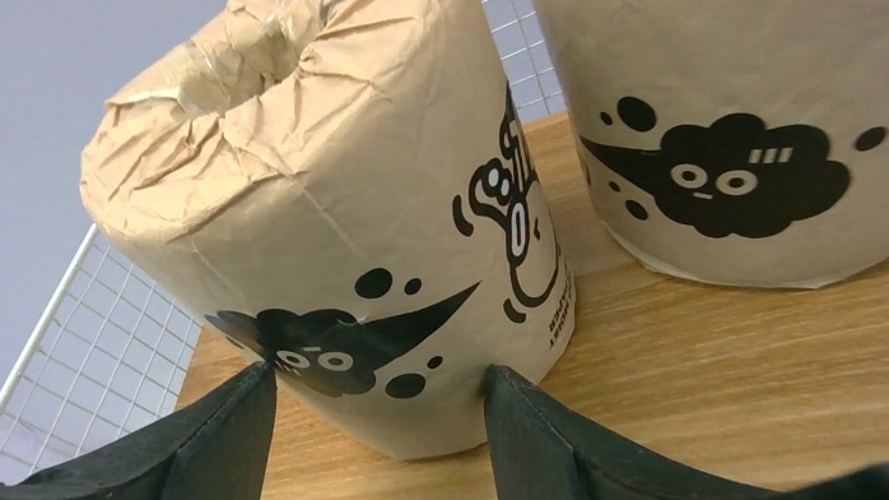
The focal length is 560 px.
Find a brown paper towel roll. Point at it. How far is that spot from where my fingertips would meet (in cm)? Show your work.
Where the fingertips would meet: at (378, 373), depth ≈ 14.9 cm
Brown paper towel roll: at (312, 185), depth ≈ 9.2 cm
Ahead = object depth - fingertip depth = 9.2 - 14.9 = -5.7 cm
Right of the fingertips ≈ -1.0 cm
Down from the fingertips ≈ -3.8 cm
Distance = √(ahead² + right² + down²) = √((-5.7)² + (-1.0)² + (-3.8)²) = 6.9 cm
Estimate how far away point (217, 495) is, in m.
0.097
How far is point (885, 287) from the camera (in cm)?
14.1
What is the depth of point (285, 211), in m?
0.093
